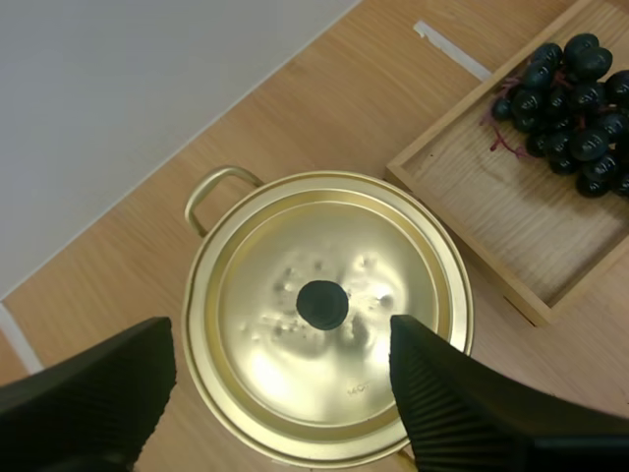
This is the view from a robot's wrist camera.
Q1. Depth reading at the lid at (392, 256) (centimetres)? A rough figure will do.
A1. 23 centimeters

Q2. Depth reading at the tray at (490, 207) (centimetres)? A rough figure will do.
A2. 29 centimeters

Q3. Depth reading at the knob at (322, 304) (centimetres)? A rough figure will do.
A3. 20 centimeters

Q4. Depth reading at the spot at pixel (153, 378) (centimetres)? A rough figure will do.
A4. 10 centimeters

